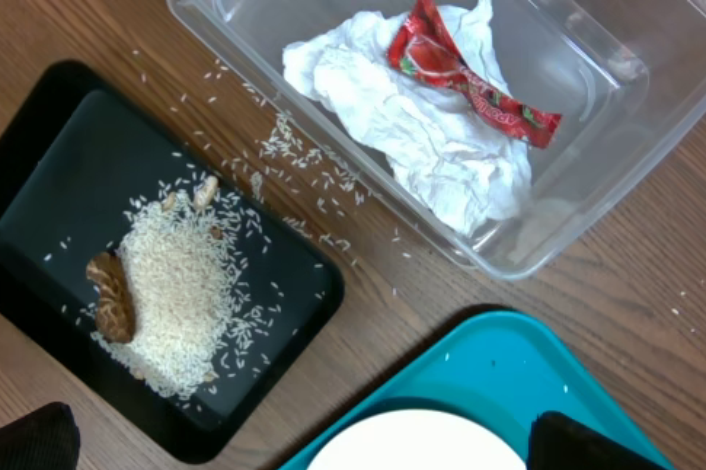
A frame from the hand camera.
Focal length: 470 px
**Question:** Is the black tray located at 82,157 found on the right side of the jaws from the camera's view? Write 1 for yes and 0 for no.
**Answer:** 0

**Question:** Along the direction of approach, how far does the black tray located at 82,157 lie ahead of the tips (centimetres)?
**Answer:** Roughly 30.1 centimeters ahead of the tips.

